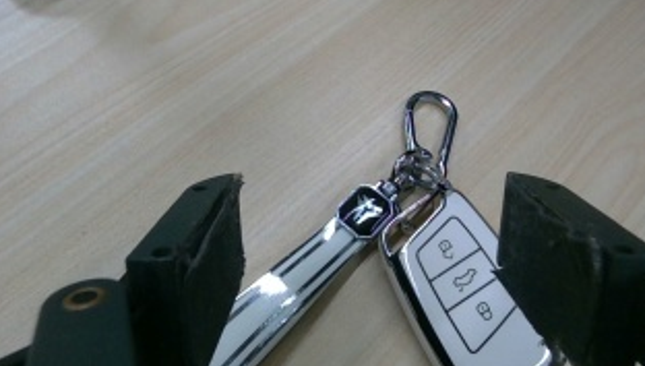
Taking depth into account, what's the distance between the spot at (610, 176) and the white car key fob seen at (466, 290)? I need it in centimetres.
8.7cm
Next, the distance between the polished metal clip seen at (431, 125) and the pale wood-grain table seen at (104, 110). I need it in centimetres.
13.5cm
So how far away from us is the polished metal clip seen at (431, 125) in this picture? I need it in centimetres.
18.4cm
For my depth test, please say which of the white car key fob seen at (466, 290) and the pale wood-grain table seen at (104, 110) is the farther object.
the pale wood-grain table
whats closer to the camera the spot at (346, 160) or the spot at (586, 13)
the spot at (346, 160)
